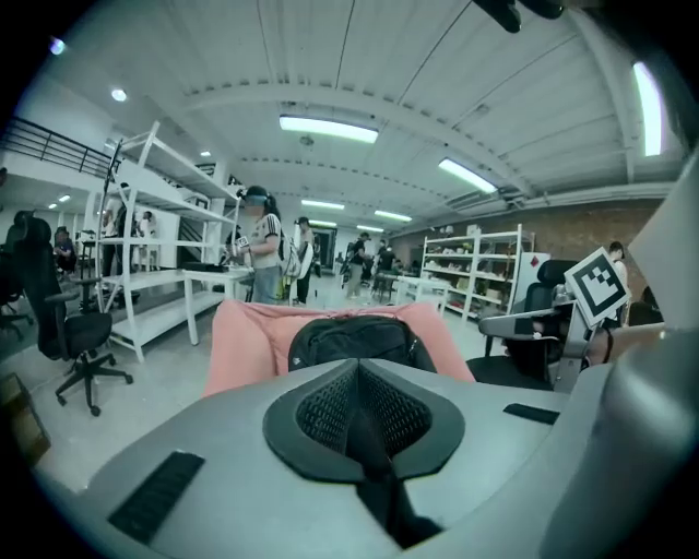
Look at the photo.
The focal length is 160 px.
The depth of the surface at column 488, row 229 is 339 centimeters.
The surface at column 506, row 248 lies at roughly 291 centimeters from the camera.
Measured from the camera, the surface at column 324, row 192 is 455 centimeters away.
